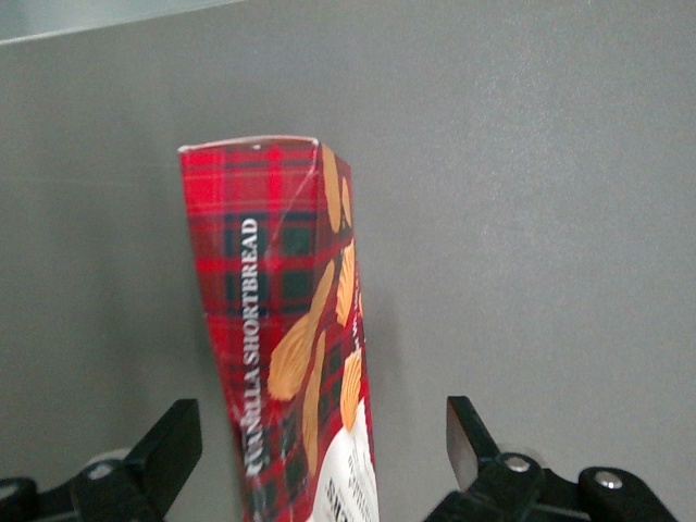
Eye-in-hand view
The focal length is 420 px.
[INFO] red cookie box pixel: (293, 359)
